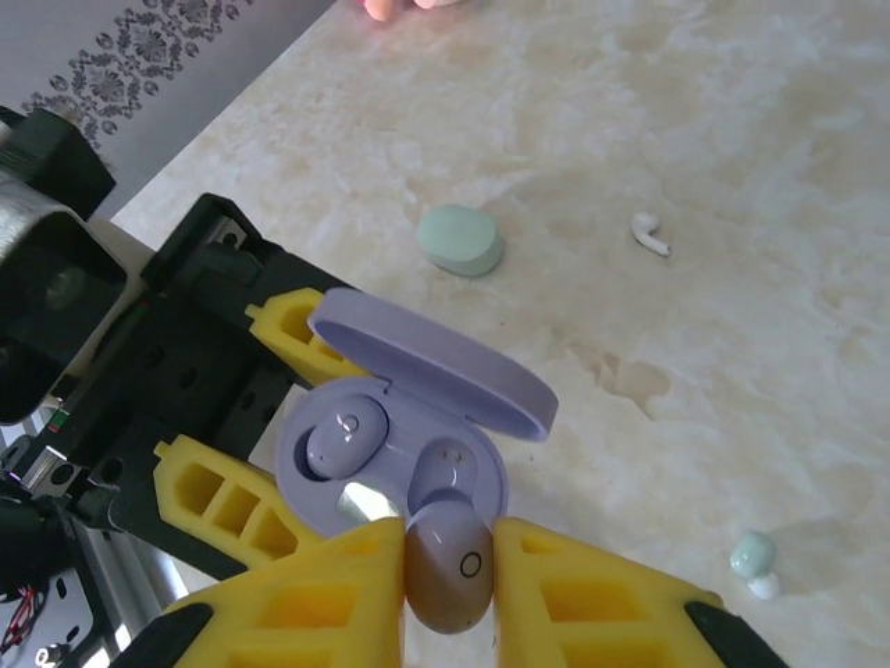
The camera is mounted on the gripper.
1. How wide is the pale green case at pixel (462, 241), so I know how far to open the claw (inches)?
2.4 in
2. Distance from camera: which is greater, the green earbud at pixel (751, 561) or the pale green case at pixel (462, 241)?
the pale green case
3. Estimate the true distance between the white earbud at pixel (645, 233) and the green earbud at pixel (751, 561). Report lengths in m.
0.190 m
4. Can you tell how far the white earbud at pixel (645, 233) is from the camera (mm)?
334 mm
